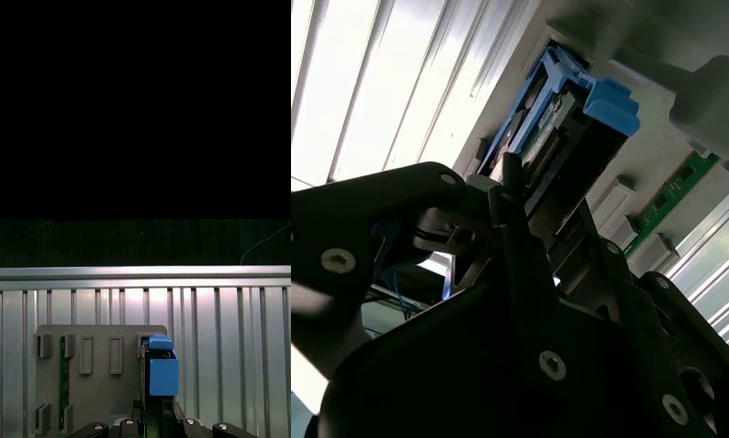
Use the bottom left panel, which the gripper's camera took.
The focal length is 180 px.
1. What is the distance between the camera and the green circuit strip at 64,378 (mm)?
269 millimetres.
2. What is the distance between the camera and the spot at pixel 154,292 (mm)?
299 millimetres.
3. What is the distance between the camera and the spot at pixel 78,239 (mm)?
1124 millimetres.
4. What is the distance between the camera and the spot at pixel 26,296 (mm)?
293 millimetres.
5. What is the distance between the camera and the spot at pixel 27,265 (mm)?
1112 millimetres.
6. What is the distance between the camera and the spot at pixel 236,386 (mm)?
299 millimetres.
